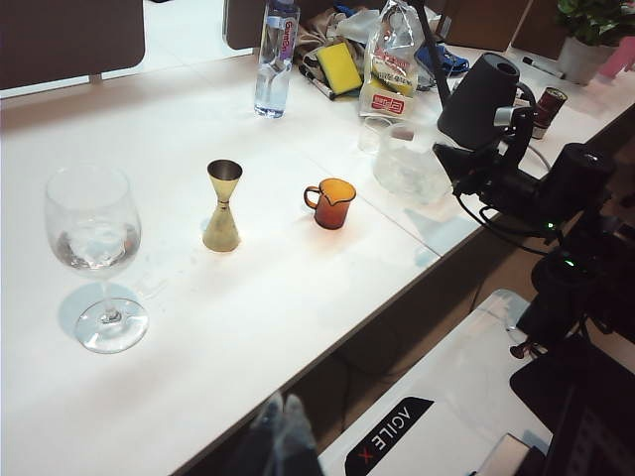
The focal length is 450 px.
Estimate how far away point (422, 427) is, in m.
0.509
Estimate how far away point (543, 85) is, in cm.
137.4
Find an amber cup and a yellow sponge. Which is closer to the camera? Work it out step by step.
Amber cup: pixel (335, 192), depth ≈ 68.9 cm
Yellow sponge: pixel (335, 61), depth ≈ 101.9 cm
Comparison: 68.9 < 101.9
Answer: amber cup
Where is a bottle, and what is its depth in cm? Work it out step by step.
Pixel: (276, 44)
Edges: (259, 55), (292, 60)
Size in pixels = √((292 − 259)² + (60 − 55)²) = 33 px
Actual size ≈ 6.3 cm
Depth = focal length × actual size ÷ size in pixels = 450 × 6.3 ÷ 33 = 85.9 cm
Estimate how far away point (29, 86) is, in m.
0.814
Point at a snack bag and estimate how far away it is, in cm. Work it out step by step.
Pixel: (391, 68)
Edges: (365, 55), (415, 62)
Size in pixels = √((415 − 365)² + (62 − 55)²) = 50 px
Actual size ≈ 10.9 cm
Depth = focal length × actual size ÷ size in pixels = 450 × 10.9 ÷ 50 = 98.1 cm
